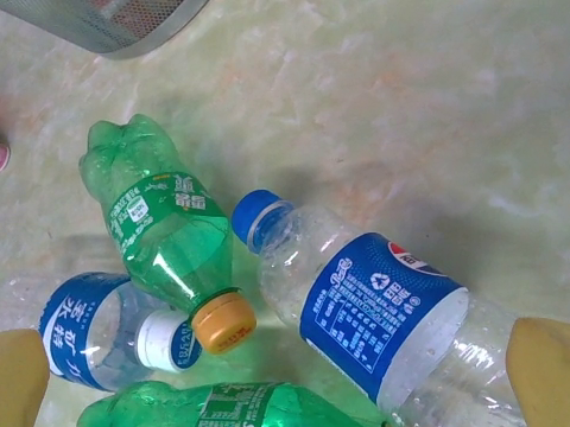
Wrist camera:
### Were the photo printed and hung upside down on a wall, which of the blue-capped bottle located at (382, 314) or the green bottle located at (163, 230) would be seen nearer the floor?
the green bottle

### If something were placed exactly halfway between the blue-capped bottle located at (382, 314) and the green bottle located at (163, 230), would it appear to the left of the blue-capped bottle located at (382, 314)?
yes

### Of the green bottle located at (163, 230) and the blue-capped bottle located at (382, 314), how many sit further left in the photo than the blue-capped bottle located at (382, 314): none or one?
one

